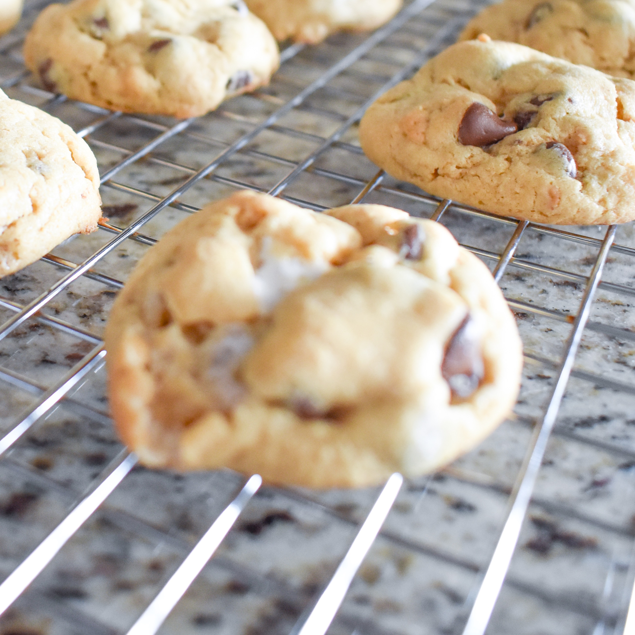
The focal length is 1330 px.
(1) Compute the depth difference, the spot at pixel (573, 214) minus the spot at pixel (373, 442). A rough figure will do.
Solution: ~7 cm
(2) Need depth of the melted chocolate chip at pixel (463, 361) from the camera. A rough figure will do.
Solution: ~20 cm
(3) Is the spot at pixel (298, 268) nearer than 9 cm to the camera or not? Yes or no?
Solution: No
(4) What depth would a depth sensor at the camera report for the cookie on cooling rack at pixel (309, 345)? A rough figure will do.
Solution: ~19 cm
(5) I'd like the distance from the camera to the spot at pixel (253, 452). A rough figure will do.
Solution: ~19 cm
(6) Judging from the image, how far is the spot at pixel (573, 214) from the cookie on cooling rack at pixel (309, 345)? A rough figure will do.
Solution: ~9 cm
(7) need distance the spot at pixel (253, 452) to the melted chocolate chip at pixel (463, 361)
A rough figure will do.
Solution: ~4 cm
